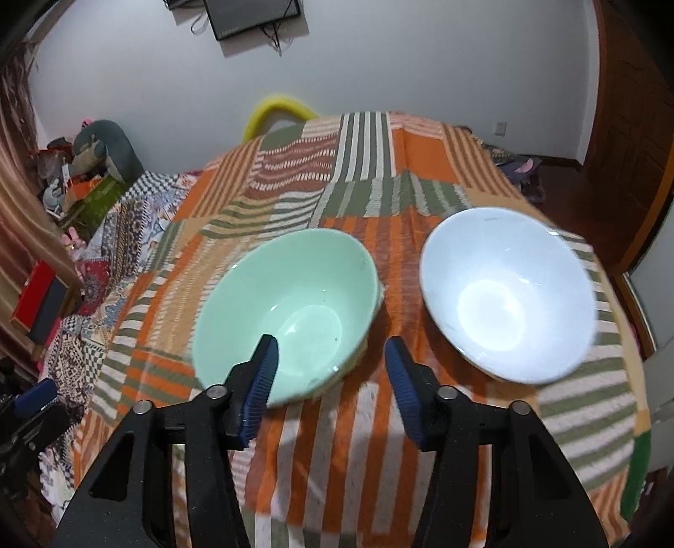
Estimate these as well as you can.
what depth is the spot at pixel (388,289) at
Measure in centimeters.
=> approximately 19.9 centimeters
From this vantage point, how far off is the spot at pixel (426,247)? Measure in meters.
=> approximately 0.173 meters
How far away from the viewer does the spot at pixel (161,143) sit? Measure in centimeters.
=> approximately 110.4 centimeters
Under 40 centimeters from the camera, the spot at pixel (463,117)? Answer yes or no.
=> no
